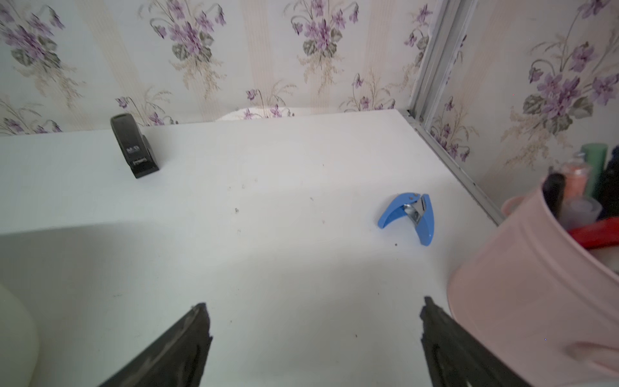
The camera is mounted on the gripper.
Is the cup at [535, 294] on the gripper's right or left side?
right
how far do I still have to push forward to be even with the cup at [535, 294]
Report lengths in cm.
2.4
